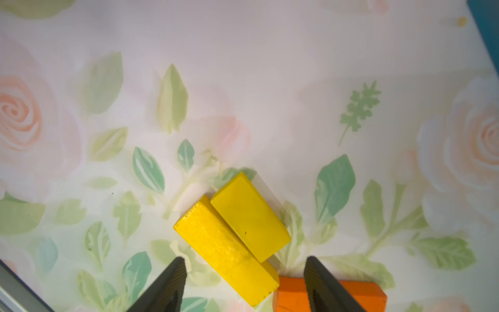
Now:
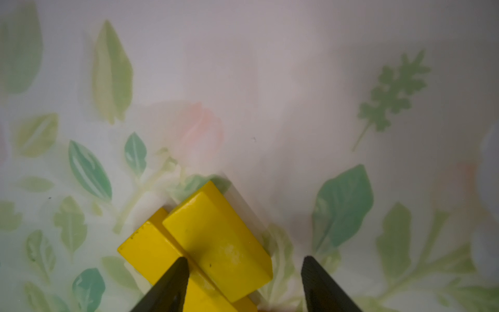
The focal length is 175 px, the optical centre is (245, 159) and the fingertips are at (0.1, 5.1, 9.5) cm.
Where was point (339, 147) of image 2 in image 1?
[330, 143]
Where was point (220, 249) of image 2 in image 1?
[253, 219]
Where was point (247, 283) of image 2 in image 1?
[272, 245]
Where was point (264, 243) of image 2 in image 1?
[281, 218]
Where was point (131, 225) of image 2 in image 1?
[178, 211]
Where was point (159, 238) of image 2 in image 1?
[207, 214]
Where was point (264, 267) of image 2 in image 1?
[284, 232]
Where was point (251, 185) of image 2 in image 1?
[271, 174]
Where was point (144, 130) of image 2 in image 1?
[193, 137]
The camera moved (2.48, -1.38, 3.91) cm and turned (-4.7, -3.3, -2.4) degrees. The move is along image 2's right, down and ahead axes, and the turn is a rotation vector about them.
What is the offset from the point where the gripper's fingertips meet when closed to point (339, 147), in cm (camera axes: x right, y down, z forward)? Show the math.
In image 1: (330, 143)
Lens distortion: small
Without the rotation = (330, 143) rotated by (4.7, 3.3, 2.4) degrees = (345, 132)
Disparity in y = 132 - 147 = -15 px
Pixels from centre = 132 - 159 = -27 px
Depth = (focal length * move down - pixels from centre * move ahead) / disparity = (175 * (-1.38) - (-27) * 3.91) / (-15) = (-241.5 - (-105.57)) / (-15) = -135.93 / (-15) = 9.1 cm
Right of the camera = (x - centre x) * depth / focal length = (339 - 245) * 9.1 / 175 = 4.9 cm
Down from the camera = (y - centre y) * depth / focal length = (147 - 159) * 9.1 / 175 = -0.6 cm
Offset = (right, down, depth) - fingertips = (4.9, -0.6, 9.1) - (0.1, 5.1, 9.5) = (4.8, -5.7, -0.4) cm
Between the fingers? no
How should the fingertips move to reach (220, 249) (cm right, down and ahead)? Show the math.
In image 1: (253, 219)
Lens distortion: small
Without the rotation = (253, 219) rotated by (4.7, 3.3, 2.4) degrees = (261, 204)
Disparity in y = 204 - 249 = -45 px
Pixels from centre = 204 - 159 = 45 px
Depth = (focal length * move down - pixels from centre * move ahead) / disparity = (175 * (-1.38) - 45 * 3.91) / (-45) = (-241.5 - 175.95) / (-45) = -417.45 / (-45) = 9.3 cm
Right of the camera: about -1.4 cm
Down from the camera: about 4.5 cm
Offset = (right, down, depth) - fingertips = (-1.4, 4.5, 9.3) - (0.1, 5.1, 9.5) = (-1.5, -0.6, -0.2) cm
Between the fingers? yes
